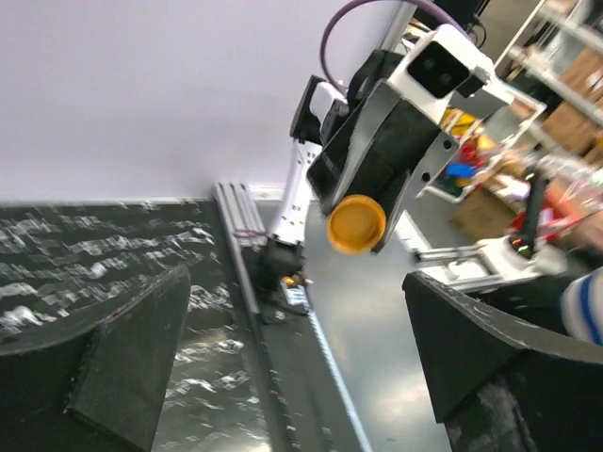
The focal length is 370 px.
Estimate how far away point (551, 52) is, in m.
3.28
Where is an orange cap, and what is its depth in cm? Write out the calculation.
Position in the image: (356, 221)
Edges: (327, 224), (385, 224)
Size in the image = 385 - 327 = 58 px
True size ≈ 4.1 cm
Distance = focal length × true size / size in the image = 370 × 4.1 / 58 = 26.2 cm
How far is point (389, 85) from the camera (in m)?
0.28
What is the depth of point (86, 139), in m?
0.74
